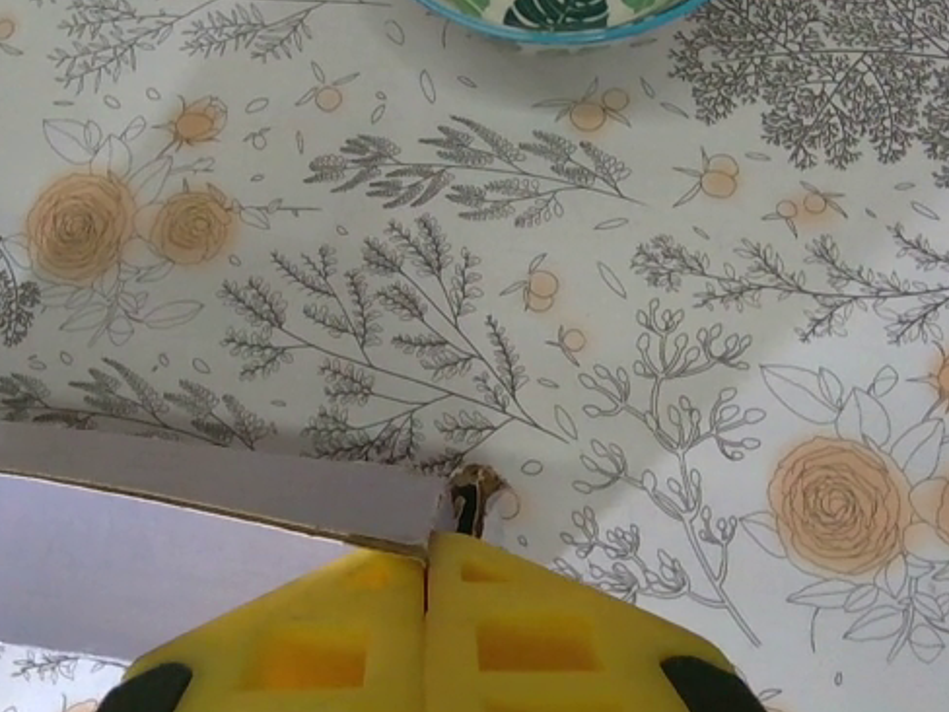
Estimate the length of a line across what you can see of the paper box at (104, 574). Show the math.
True size: about 3.1 cm
Endpoints: (95, 655), (121, 435)
Size in the image = sqrt((121 - 95)^2 + (655 - 435)^2) = 222 px
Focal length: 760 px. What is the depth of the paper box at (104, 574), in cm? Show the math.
Distance = focal length * true size / size in the image = 760 * 3.1 / 222 = 10.6 cm
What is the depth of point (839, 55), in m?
0.252
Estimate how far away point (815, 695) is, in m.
0.210
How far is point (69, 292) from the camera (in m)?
0.261
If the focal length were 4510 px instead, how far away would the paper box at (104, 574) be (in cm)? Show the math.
Distance = focal length * true size / size in the image = 4510 * 3.1 / 222 = 63.0 cm
